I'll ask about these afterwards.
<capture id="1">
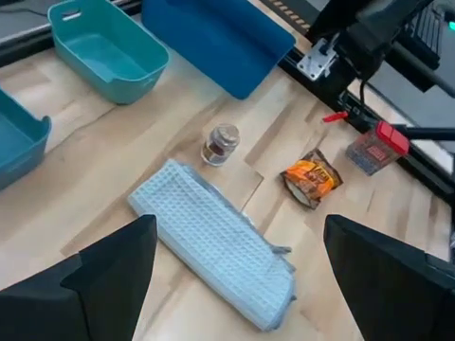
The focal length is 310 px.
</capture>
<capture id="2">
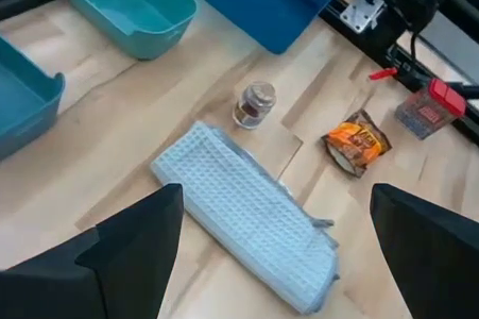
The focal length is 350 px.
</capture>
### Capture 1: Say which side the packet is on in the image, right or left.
Right.

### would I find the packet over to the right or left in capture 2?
Right.

